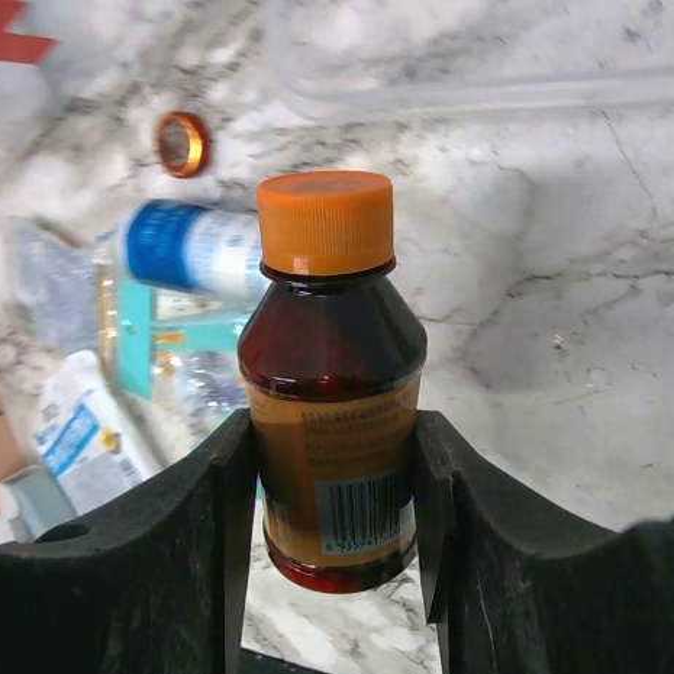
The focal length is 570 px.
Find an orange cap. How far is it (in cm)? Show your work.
Pixel: (326, 221)
Edge pixels: (260, 224), (392, 221)
Apparent size = sqrt((392 - 260)^2 + (224 - 221)^2) = 132 px
Real size ≈ 2.6 cm
Distance from the camera = focal length * real size / apparent size = 570 * 2.6 / 132 = 11.2 cm
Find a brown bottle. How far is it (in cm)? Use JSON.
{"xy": [334, 341], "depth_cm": 11.5}
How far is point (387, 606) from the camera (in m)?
0.264
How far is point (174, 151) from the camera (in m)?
0.229
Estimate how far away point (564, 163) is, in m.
0.168
